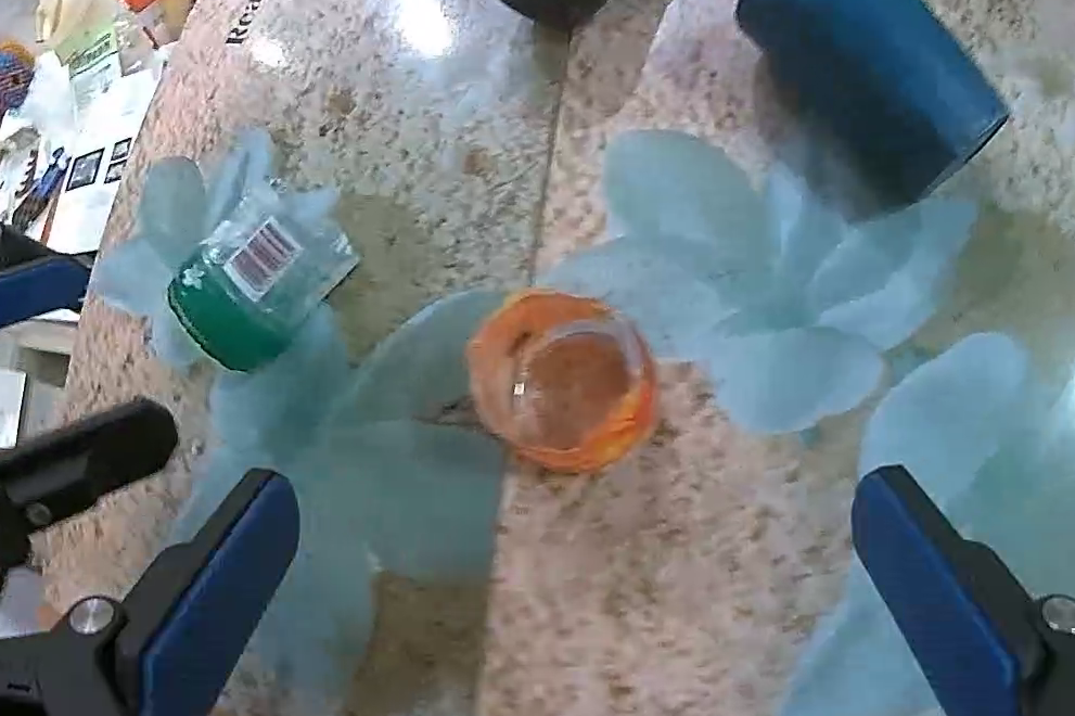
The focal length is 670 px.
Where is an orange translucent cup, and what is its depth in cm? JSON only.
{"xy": [564, 380], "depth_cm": 27.7}
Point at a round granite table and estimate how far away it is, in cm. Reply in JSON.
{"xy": [683, 630], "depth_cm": 23.4}
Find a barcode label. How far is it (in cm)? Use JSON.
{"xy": [255, 288], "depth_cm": 26.5}
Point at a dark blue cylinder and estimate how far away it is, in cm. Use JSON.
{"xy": [872, 77], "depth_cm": 23.4}
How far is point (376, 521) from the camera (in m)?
0.274
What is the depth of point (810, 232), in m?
0.275
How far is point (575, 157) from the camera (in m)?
0.310
